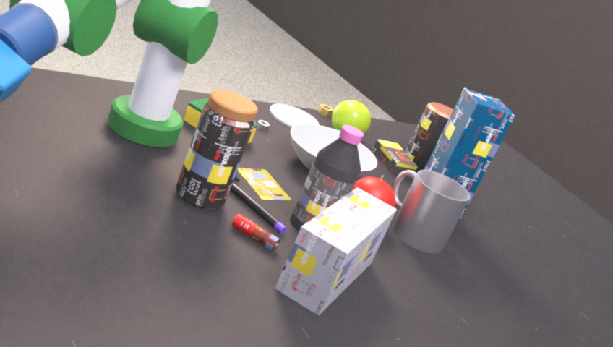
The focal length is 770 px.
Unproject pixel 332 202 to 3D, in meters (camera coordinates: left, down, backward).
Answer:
(-0.035, 0.038, -1.037)

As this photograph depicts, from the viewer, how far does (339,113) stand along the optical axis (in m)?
1.433

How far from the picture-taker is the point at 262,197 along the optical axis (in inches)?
43.68

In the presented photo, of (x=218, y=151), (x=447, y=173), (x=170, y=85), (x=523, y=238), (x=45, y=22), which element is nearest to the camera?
(x=45, y=22)

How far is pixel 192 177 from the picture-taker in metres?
0.997

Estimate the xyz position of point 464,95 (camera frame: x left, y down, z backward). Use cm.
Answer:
(-25.3, -12.6, -124.0)

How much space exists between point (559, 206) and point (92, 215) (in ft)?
3.335

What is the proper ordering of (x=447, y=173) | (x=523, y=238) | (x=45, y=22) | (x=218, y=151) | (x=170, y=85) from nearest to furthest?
(x=45, y=22)
(x=218, y=151)
(x=170, y=85)
(x=447, y=173)
(x=523, y=238)

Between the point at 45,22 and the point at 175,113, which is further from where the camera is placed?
the point at 175,113

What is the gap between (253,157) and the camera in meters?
1.225

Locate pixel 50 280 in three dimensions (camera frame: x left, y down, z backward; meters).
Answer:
(0.257, 0.107, -0.777)

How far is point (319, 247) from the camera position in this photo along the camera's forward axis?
2.873 feet

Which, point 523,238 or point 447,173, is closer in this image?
point 447,173

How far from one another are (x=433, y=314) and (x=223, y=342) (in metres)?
0.326

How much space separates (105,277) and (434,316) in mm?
424

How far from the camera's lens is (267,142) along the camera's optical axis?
1301mm

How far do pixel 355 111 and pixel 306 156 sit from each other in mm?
242

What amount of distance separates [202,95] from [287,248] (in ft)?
1.540

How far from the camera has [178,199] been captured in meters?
1.016

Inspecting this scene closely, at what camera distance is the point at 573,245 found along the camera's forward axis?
1407mm

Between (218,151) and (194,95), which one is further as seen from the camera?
(194,95)

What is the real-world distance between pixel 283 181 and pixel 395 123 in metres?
0.536

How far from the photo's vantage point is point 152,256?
878mm
